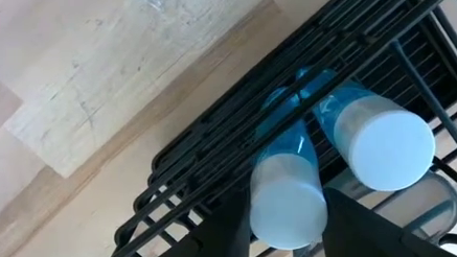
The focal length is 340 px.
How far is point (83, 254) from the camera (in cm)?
22.0
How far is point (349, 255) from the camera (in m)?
0.08
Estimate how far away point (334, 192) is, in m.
0.10
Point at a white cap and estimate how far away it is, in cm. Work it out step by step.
Position in the image: (289, 210)
Opposite edges: (288, 154), (288, 249)
Size in the image = 249 − 154 = 95 px
True size ≈ 2.7 cm
Depth = focal length × true size ÷ size in the image = 340 × 2.7 ÷ 95 = 9.7 cm
